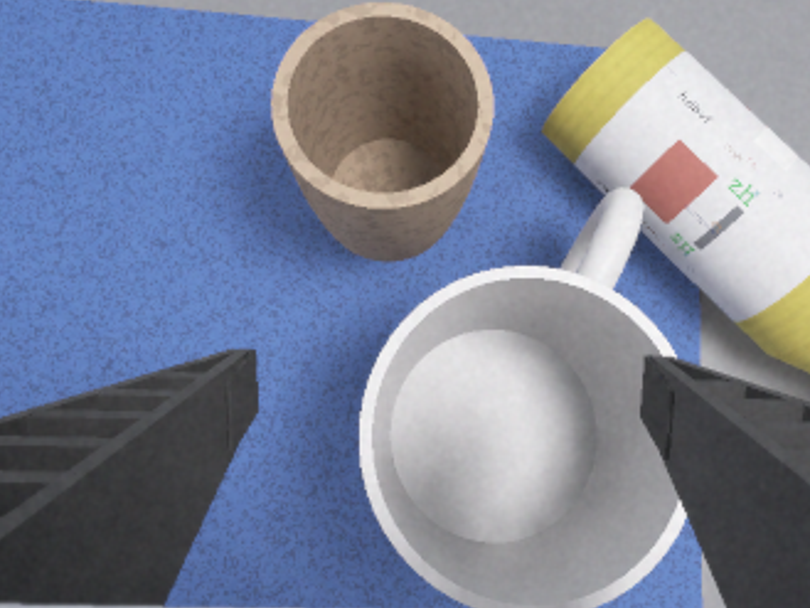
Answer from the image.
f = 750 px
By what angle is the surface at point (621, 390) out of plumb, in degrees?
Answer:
3°
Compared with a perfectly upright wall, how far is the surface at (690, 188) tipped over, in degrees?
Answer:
52°
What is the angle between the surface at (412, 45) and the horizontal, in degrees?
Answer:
90°
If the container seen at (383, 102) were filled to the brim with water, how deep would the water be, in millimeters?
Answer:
72mm
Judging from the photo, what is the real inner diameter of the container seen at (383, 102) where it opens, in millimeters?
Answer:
46mm
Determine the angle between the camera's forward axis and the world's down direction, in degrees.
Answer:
9°
